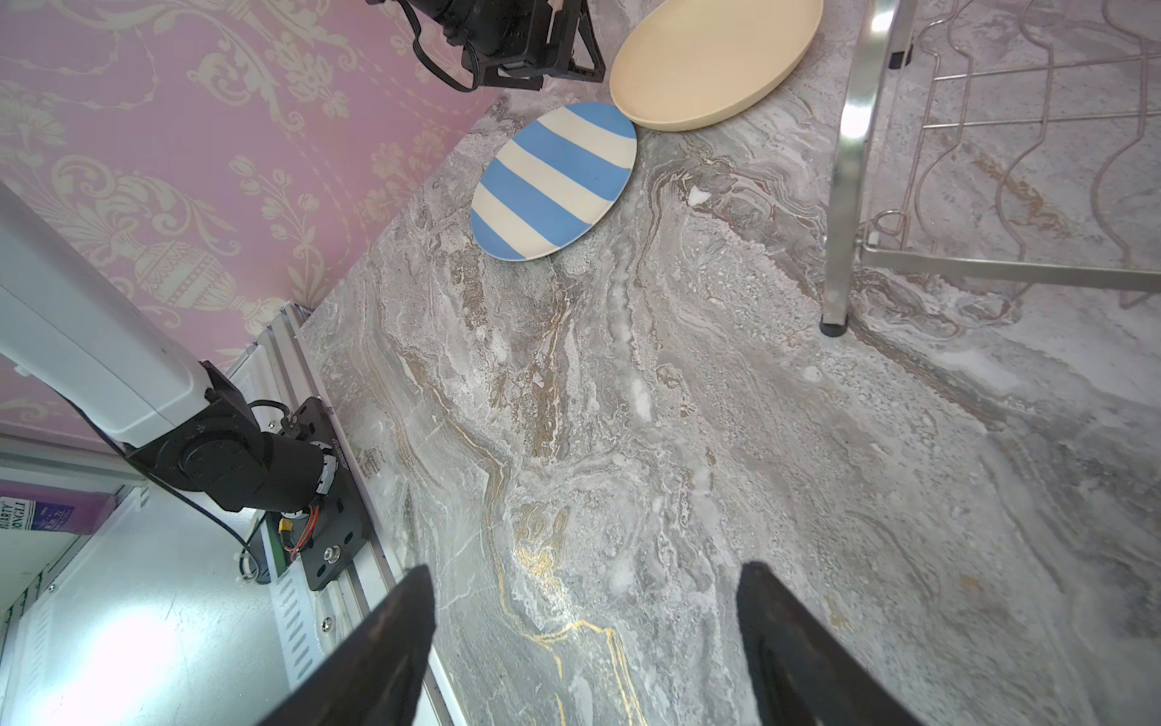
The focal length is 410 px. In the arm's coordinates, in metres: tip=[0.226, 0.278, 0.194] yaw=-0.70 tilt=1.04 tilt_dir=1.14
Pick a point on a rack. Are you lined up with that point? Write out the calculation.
Rack: at (1010, 160)
Where the gripper would land if lowered vertically: (708, 594)
Offset right in the image ≈ 0.230 m
Offset up in the image ≈ 0.227 m
Image right, in the arm's axes = (cos(yaw), sin(yaw)) = (cos(-0.70), sin(-0.70)) = (0.765, -0.644)
Image up, in the arm's axes = (-sin(yaw), cos(yaw)) = (0.644, 0.765)
Move = offset right * image right + offset up * image up = 0.230 * (0.765, -0.644) + 0.227 * (0.644, 0.765) = (0.322, 0.026) m
Target = tip + move = (0.226, 0.278) + (0.322, 0.026) = (0.548, 0.304) m
Distance to move = sqrt(0.322^2 + 0.026^2) = 0.323 m
Lined up (within 0.02 m)? 0.323 >= 0.02, so no
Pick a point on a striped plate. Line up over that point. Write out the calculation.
Striped plate: at (554, 179)
Where the gripper would land if lowered vertically: (708, 594)
Offset right in the image ≈ -0.104 m
Offset up in the image ≈ 0.374 m
Image right, in the arm's axes = (cos(yaw), sin(yaw)) = (cos(-0.70), sin(-0.70)) = (0.765, -0.644)
Image up, in the arm's axes = (-sin(yaw), cos(yaw)) = (0.644, 0.765)
Move = offset right * image right + offset up * image up = -0.104 * (0.765, -0.644) + 0.374 * (0.644, 0.765) = (0.161, 0.353) m
Target = tip + move = (0.226, 0.278) + (0.161, 0.353) = (0.387, 0.631) m
Distance to move = sqrt(0.161^2 + 0.353^2) = 0.388 m
Lined up before moving (within 0.02 m)? 0.388 >= 0.02, so no
